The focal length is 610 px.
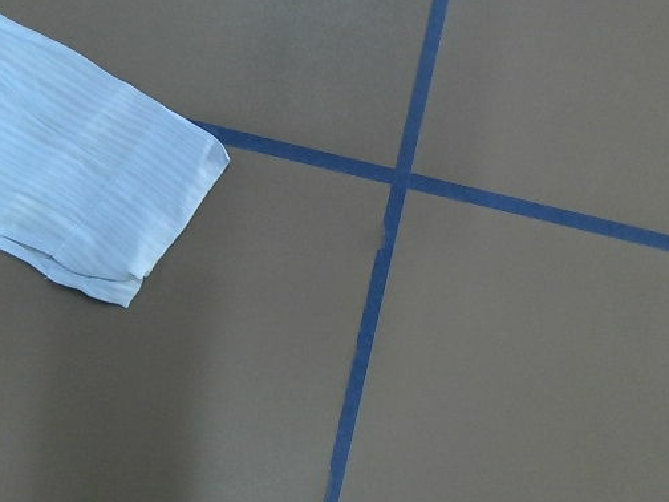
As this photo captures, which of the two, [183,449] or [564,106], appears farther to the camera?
[564,106]

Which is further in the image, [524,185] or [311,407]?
[524,185]

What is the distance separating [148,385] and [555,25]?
1.117ft

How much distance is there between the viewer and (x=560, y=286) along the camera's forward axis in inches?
15.41

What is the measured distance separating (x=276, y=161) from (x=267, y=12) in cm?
9.4

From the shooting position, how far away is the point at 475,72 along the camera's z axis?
39.4 centimetres

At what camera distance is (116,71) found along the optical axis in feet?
1.211

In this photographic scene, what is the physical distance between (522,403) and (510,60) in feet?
0.709

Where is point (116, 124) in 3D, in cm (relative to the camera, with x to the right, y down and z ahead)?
(-13.1, -7.6, 36.6)

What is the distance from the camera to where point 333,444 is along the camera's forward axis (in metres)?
0.369

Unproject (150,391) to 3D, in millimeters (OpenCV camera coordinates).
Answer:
(-109, 83, 358)

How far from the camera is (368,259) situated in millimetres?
378

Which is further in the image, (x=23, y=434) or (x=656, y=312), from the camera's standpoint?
(x=656, y=312)

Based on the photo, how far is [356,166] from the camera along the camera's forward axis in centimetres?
38.0

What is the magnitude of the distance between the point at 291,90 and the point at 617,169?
0.214 m

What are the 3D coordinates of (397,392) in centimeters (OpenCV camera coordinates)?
(3.8, 8.6, 37.5)

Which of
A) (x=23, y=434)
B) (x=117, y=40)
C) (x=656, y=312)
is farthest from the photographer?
(x=656, y=312)

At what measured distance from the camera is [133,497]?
1.159 ft

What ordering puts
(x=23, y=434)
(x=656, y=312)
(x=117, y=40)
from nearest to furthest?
1. (x=23, y=434)
2. (x=117, y=40)
3. (x=656, y=312)

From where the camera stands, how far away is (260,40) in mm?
381

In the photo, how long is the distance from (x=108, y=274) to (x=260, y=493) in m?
0.158

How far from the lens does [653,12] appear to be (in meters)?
0.410

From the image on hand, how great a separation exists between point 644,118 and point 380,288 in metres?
0.206
